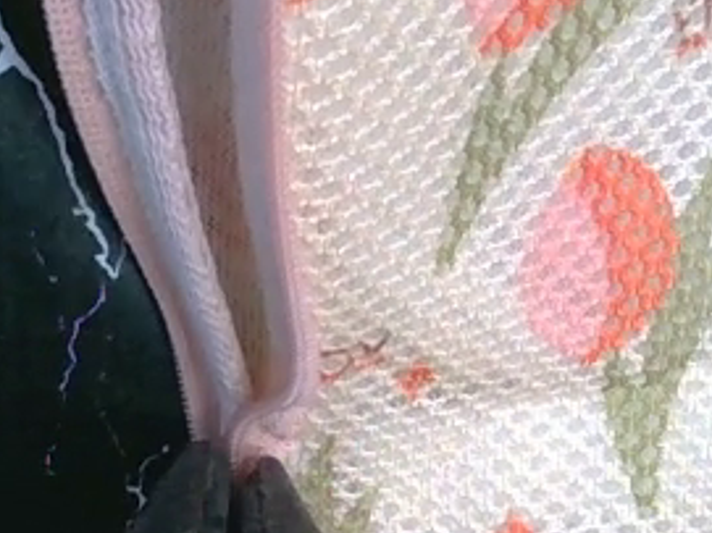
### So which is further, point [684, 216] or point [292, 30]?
point [684, 216]

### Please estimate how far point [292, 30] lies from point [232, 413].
4.7 centimeters

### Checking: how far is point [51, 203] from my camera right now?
13.4 centimeters

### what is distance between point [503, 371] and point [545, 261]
1.6 centimeters

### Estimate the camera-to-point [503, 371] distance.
14.6 centimeters

